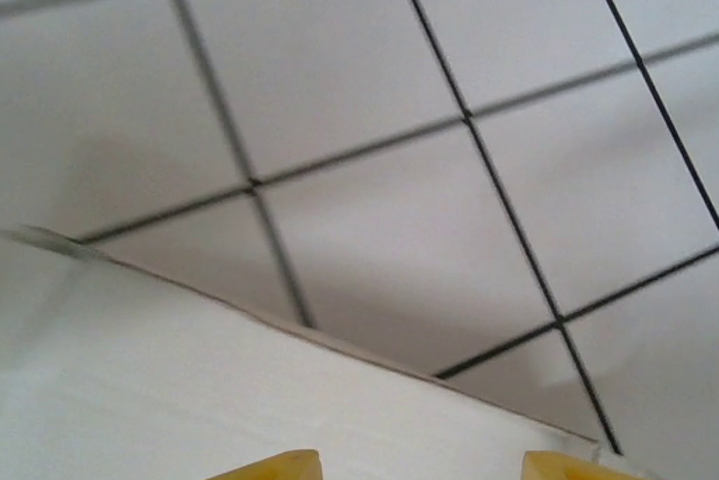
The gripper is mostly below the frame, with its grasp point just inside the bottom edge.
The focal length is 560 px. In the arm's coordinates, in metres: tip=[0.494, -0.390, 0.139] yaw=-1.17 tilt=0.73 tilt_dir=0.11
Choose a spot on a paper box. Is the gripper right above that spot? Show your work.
Paper box: at (176, 384)
Where the gripper would land: (337, 436)
Gap right in the image ≈ -0.060 m
Gap up in the image ≈ 0.019 m
Image right, in the arm's axes = (cos(yaw), sin(yaw)) = (cos(-1.17), sin(-1.17)) = (0.390, -0.921)
Image up, in the arm's axes = (-sin(yaw), cos(yaw)) = (0.921, 0.390)
Move = gap right × image right + gap up × image up = -0.060 × (0.390, -0.921) + 0.019 × (0.921, 0.390) = (-0.006, 0.063) m
Goal = tip + move = (0.494, -0.390) + (-0.006, 0.063) = (0.488, -0.327) m
Distance to move = √((-0.006)² + 0.063²) = 0.063 m
Lined up (within 0.02 m)? 0.063 ≥ 0.02, so no
